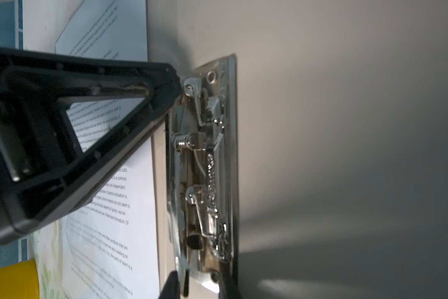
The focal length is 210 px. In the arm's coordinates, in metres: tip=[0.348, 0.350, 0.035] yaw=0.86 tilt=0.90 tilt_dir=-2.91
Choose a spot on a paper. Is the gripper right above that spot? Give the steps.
Paper: pixel (109, 232)
Where the gripper would land: (213, 268)
Gap right in the picture ≈ -0.117 m
Gap up in the picture ≈ -0.010 m, ignoring height (the point only appears above the landing spot because of the viewpoint)
Picture right, in the arm's axes = (cos(yaw), sin(yaw)) = (cos(0.86), sin(0.86)) = (0.652, 0.758)
Picture up, in the arm's axes = (-sin(yaw), cos(yaw)) = (-0.758, 0.652)
Move = gap right × picture right + gap up × picture up = -0.117 × (0.652, 0.758) + (-0.010) × (-0.758, 0.652) = (-0.069, -0.095) m
Goal = tip + move = (0.348, 0.350) + (-0.069, -0.095) = (0.279, 0.255) m
Distance to move = √((-0.069)² + (-0.095)²) = 0.117 m
Lined up (within 0.02 m)? 0.117 ≥ 0.02, so no
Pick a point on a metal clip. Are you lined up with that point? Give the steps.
Metal clip: pixel (202, 136)
Where the gripper would land: (213, 268)
Gap right in the picture ≈ -0.003 m
Gap up in the picture ≈ 0.061 m
Picture right, in the arm's axes = (cos(yaw), sin(yaw)) = (cos(0.86), sin(0.86)) = (0.652, 0.758)
Picture up, in the arm's axes = (-sin(yaw), cos(yaw)) = (-0.758, 0.652)
Move = gap right × picture right + gap up × picture up = -0.003 × (0.652, 0.758) + 0.061 × (-0.758, 0.652) = (-0.048, 0.037) m
Goal = tip + move = (0.348, 0.350) + (-0.048, 0.037) = (0.300, 0.387) m
Distance to move = √((-0.048)² + 0.037²) = 0.061 m
Lined up (within 0.02 m)? 0.061 ≥ 0.02, so no
